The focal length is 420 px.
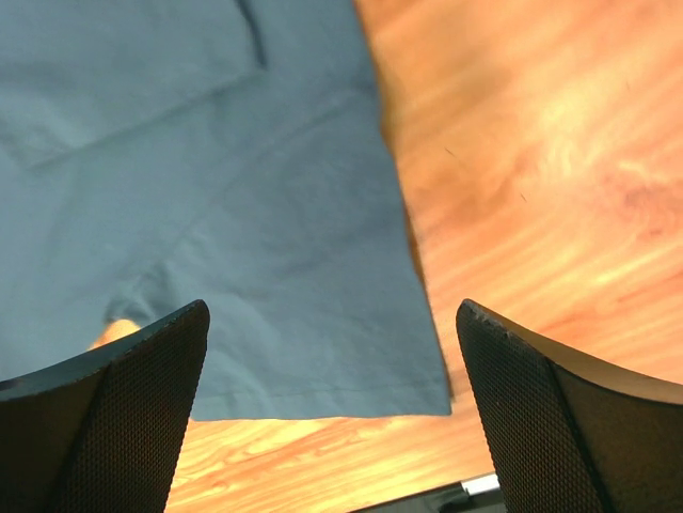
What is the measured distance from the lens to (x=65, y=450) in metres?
0.071

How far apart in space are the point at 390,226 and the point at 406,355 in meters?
0.078

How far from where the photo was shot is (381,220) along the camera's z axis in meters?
0.217

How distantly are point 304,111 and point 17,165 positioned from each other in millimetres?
215

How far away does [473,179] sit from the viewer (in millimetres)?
198

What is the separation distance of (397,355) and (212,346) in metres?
0.127

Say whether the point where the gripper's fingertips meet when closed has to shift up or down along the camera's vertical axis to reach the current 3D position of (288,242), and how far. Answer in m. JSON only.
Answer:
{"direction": "up", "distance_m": 0.028}

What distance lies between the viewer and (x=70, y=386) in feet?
0.242

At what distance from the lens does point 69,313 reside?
0.315m

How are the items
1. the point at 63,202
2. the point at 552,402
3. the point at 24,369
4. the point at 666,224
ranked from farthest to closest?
1. the point at 24,369
2. the point at 63,202
3. the point at 666,224
4. the point at 552,402

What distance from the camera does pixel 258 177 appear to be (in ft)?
0.755

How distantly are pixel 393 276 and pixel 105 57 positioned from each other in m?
0.205

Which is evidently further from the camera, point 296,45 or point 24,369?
point 24,369

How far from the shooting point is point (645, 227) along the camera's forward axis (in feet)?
0.600

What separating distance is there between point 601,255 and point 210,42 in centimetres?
21.9

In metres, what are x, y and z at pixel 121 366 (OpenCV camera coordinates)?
(-0.047, 0.024, 0.089)

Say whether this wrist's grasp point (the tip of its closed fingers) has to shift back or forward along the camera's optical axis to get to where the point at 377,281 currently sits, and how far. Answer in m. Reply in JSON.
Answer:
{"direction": "forward", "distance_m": 0.080}

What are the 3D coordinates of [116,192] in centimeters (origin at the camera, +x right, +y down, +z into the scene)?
(-14.1, -4.0, 26.3)

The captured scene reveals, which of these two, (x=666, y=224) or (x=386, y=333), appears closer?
(x=666, y=224)

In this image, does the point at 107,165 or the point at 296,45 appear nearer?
the point at 296,45

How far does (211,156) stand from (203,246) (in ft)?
0.186

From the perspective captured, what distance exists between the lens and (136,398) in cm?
9.5

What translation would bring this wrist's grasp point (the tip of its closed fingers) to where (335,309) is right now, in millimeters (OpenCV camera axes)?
(0, 12, 94)

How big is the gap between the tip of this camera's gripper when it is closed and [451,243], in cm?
9.0

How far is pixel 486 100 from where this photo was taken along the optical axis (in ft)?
0.607

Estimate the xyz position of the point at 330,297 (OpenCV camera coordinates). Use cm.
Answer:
(-0.4, 2.5, 24.2)

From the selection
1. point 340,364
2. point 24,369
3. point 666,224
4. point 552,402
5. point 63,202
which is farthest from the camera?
point 24,369
